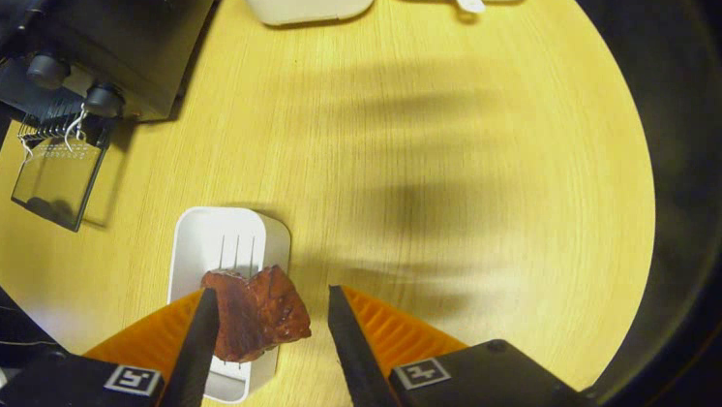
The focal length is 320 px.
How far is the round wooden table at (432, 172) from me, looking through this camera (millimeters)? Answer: Approximately 222 millimeters.
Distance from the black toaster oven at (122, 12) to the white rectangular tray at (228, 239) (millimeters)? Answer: Approximately 251 millimeters.
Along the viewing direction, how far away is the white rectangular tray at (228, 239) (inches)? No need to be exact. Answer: Approximately 9 inches.
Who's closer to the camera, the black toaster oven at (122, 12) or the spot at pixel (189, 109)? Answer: The black toaster oven at (122, 12).
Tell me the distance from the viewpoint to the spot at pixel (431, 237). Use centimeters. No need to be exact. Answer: Approximately 21 centimeters.
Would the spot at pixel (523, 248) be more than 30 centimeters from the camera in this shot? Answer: No.
